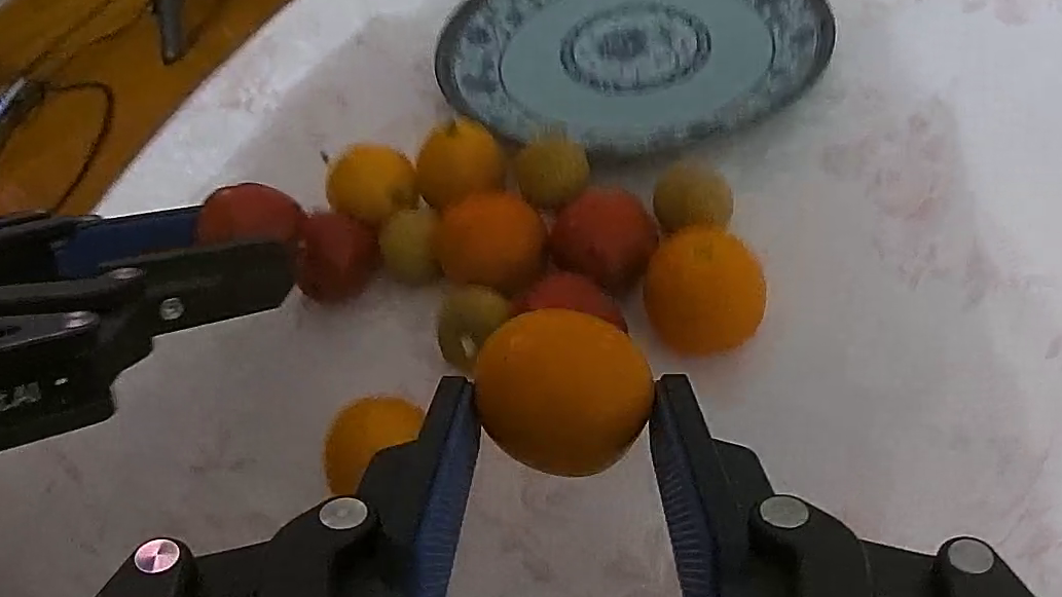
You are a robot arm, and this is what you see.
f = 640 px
> Because of the red fruit @ <248, 212>, which side of the frame is the risky lane, left or right?
left
> To carry something from the red fruit @ <248, 212> over to the orange @ <563, 393>, which direction in the camera image does the arm travel, left or right?
right
> If you read the photo like a line of English text, does the plate @ <792, 24> come after or before the middle?
after
